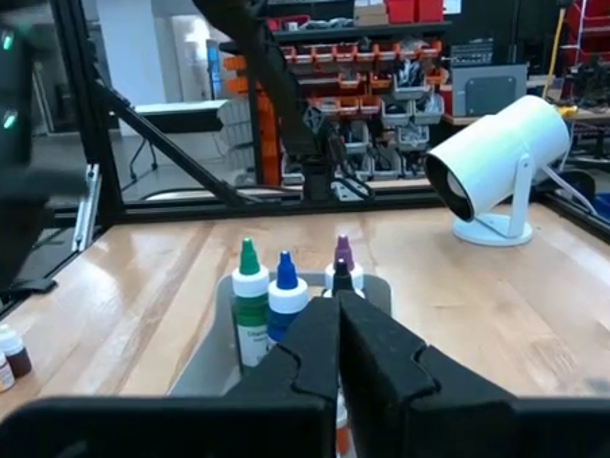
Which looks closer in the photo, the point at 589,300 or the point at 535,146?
the point at 589,300

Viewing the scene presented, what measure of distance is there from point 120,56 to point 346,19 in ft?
10.844

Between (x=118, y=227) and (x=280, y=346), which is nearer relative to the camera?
(x=280, y=346)

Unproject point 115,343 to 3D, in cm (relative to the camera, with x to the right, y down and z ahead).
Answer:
(-18.3, 11.0, 41.4)

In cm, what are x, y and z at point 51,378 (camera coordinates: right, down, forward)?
(-21.9, 13.0, 36.9)

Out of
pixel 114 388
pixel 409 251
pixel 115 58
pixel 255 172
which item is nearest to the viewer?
pixel 114 388

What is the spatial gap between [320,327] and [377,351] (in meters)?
0.013

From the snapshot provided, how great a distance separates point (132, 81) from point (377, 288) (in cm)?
500.4

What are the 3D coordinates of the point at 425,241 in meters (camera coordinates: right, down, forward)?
(0.164, 0.017, 0.603)

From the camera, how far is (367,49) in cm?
213.7

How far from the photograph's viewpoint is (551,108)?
53.9 centimetres

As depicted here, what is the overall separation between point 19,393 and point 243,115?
2.446m

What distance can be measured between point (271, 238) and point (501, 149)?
0.326 metres

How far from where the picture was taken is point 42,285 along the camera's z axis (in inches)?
20.83

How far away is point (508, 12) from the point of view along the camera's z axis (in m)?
4.343

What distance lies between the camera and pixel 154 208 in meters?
0.755

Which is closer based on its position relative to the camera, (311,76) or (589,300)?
(589,300)

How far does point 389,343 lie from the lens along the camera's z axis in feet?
0.250

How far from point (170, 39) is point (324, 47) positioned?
3.043m

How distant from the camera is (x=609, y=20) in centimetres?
372.7

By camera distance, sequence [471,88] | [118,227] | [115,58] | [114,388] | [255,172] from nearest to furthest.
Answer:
[114,388] < [118,227] < [471,88] < [255,172] < [115,58]

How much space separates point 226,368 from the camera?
0.349 m

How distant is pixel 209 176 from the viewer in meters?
0.723
